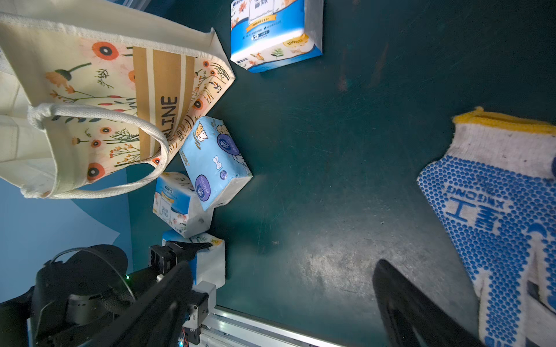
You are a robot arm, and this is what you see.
1. To look directly at the glove, should a person facing the camera head-on turn left or right?
left
2. If the glove were nudged slightly to the right from the camera's view, would the glove and the pale blue pack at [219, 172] end up further apart or closer together?
further apart
3. Is there more horizontal room between the canvas bag at [118, 76] and the left edge of the photo than between it and the right edge?
no
4. To keep a napkin apart from the canvas bag at [118, 76], which side of the photo, left or right, should it be placed on?
right
